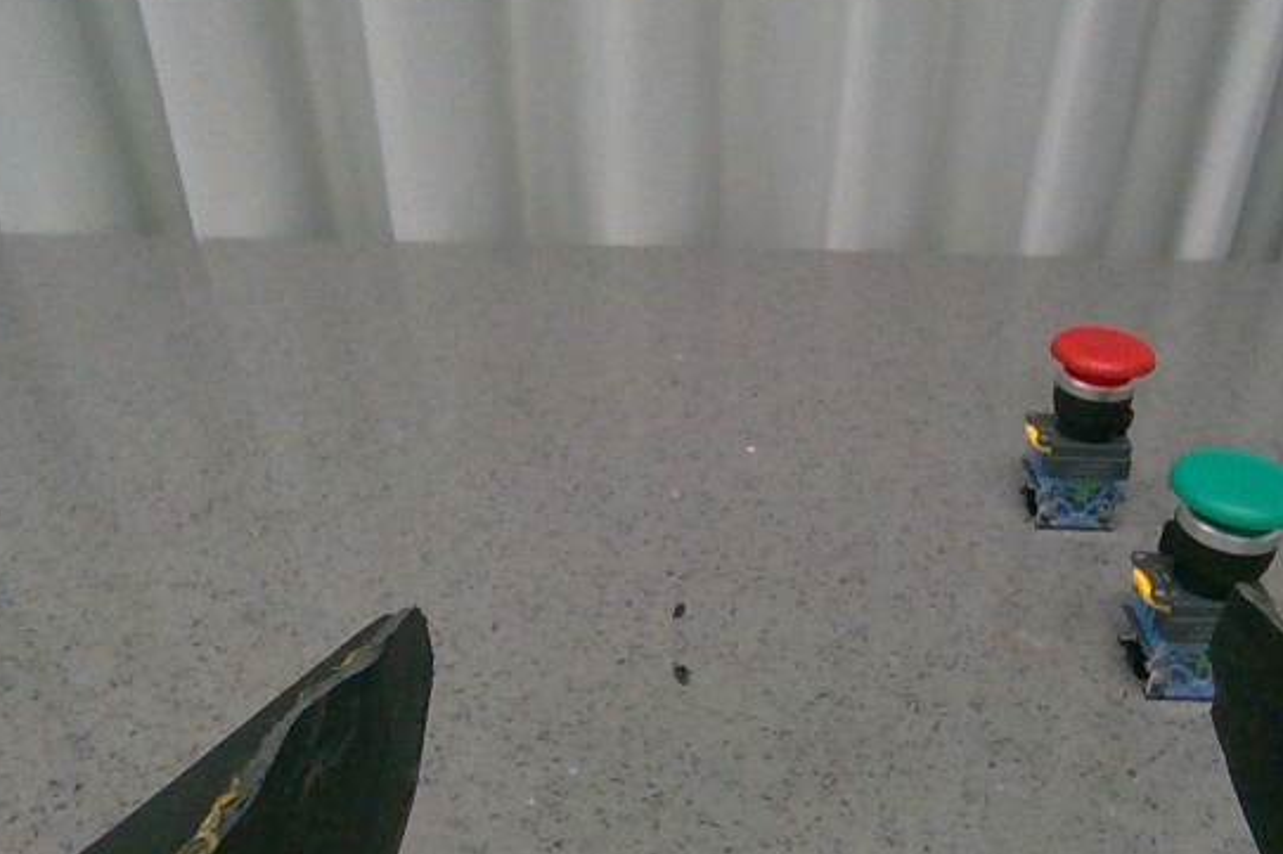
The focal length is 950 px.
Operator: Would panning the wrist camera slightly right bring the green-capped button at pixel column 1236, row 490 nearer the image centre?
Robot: yes
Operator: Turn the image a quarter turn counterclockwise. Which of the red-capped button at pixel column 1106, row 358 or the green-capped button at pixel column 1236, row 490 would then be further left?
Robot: the red-capped button
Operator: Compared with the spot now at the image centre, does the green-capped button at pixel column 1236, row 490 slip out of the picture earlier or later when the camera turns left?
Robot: earlier
